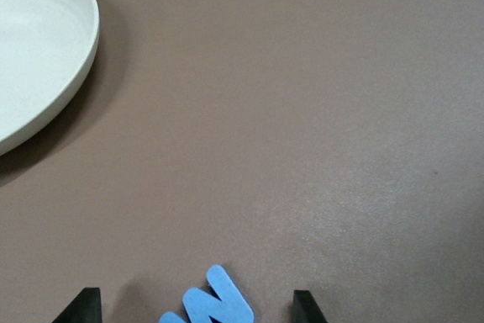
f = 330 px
Measured at the fingertips, my distance to the plate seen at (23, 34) is 24.5 cm.
